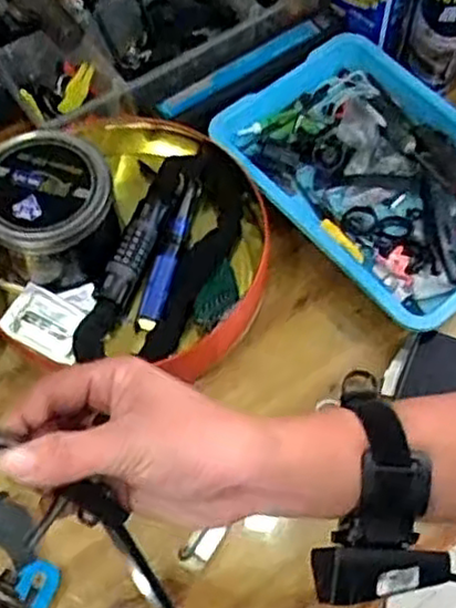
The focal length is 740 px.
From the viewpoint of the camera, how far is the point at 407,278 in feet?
2.428

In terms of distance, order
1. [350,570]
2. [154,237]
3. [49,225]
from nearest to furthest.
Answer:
[350,570], [49,225], [154,237]

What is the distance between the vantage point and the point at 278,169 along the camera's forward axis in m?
0.808

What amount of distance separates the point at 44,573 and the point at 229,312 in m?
0.284

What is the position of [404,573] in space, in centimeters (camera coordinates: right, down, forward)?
(9.3, 14.1, 38.1)

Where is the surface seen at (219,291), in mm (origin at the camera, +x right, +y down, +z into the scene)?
(-8, -11, 728)

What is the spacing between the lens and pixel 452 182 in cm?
78.1

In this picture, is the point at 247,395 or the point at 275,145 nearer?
the point at 247,395

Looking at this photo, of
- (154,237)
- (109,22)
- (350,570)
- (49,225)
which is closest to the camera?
(350,570)

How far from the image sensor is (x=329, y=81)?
0.852m

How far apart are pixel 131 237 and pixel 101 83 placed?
207 mm

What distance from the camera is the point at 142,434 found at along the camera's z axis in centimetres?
34.6

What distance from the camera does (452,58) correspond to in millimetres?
832

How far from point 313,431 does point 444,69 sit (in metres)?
0.607

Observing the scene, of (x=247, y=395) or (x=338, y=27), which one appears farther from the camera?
(x=338, y=27)

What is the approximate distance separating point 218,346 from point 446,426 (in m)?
0.348

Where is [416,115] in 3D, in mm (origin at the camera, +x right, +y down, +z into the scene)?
(206, -205, 811)

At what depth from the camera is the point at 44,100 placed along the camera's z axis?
83.1 cm

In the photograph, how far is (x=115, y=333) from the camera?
0.741 m

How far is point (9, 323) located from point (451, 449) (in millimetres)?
483

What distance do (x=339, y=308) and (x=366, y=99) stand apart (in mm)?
251

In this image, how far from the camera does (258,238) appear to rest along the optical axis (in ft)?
2.601
